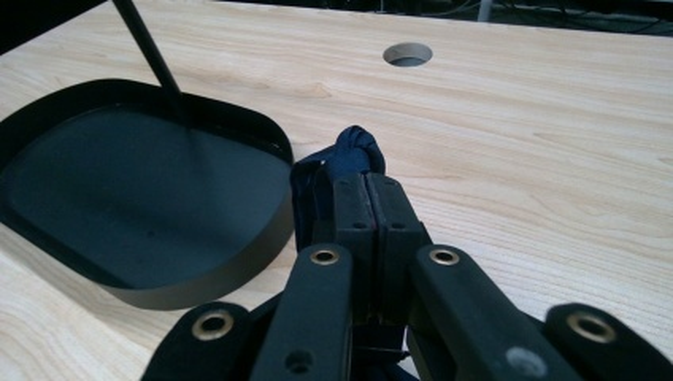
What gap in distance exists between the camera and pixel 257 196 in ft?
0.810

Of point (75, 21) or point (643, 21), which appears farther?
point (643, 21)

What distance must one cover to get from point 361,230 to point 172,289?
0.141 meters

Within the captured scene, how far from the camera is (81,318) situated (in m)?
0.204

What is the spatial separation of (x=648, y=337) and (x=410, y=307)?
15.9 centimetres

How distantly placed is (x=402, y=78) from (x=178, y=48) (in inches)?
11.32

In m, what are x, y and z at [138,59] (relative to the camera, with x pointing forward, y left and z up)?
(0.422, 0.243, 0.161)

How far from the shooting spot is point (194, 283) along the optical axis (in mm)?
179

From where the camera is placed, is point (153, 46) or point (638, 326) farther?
point (153, 46)

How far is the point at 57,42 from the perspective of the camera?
0.490 m

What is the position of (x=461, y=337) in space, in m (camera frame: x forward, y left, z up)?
(0.053, -0.019, -0.023)

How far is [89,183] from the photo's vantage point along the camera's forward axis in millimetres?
278

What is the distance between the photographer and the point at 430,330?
70 mm

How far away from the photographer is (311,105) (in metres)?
0.314

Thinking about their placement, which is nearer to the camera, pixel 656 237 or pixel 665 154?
pixel 656 237

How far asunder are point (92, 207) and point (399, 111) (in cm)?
25.3

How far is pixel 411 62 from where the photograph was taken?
0.366m
